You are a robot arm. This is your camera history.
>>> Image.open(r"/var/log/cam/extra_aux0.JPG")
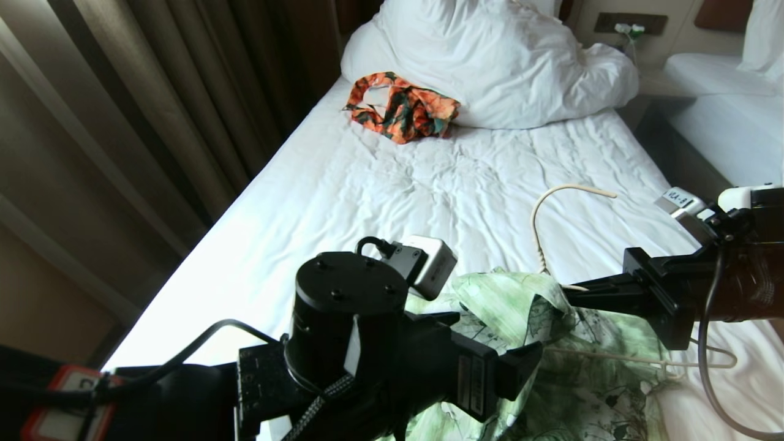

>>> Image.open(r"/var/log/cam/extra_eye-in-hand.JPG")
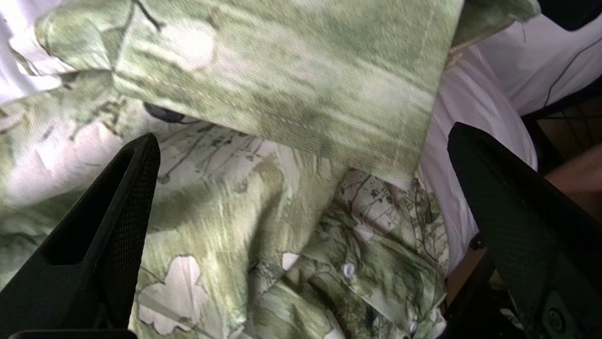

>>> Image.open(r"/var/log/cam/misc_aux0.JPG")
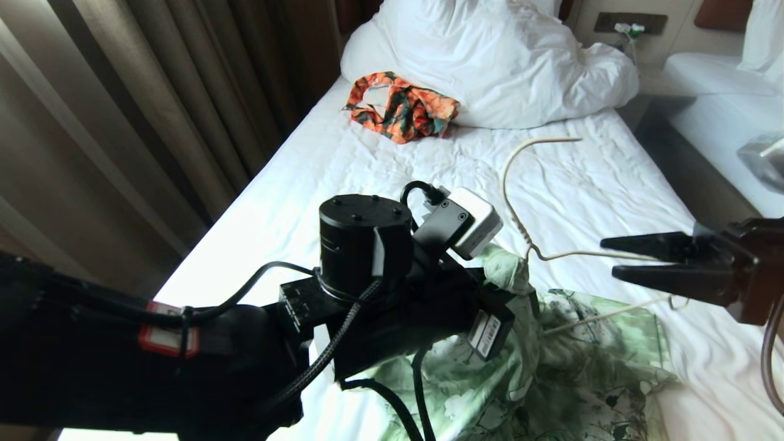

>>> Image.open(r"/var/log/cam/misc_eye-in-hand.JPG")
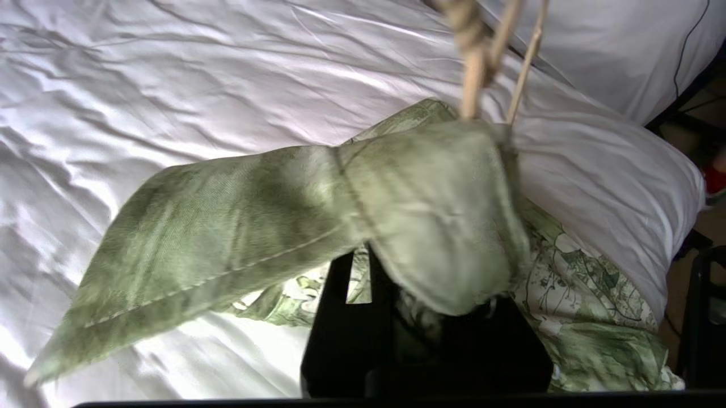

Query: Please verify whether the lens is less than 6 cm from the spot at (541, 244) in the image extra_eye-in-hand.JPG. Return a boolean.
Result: False
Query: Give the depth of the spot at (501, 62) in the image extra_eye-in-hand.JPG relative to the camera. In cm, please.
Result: 106.2 cm
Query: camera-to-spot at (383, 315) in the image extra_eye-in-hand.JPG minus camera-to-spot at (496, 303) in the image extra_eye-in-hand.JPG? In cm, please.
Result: -8.4 cm
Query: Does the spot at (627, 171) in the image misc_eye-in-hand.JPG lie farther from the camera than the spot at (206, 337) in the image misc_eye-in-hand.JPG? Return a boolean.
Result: True
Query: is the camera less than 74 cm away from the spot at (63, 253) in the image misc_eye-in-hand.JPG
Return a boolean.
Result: True
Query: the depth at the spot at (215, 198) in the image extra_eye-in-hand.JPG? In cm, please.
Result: 22.9 cm
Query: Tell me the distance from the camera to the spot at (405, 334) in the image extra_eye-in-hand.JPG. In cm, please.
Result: 38.4 cm
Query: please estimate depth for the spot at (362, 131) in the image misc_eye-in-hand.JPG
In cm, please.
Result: 42.7 cm
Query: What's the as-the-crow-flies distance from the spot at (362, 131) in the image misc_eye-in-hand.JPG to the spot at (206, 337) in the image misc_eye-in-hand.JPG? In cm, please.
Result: 26.4 cm
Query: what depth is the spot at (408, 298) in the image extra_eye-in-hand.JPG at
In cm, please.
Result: 38.3 cm
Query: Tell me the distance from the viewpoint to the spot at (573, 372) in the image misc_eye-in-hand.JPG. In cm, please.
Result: 31.0 cm
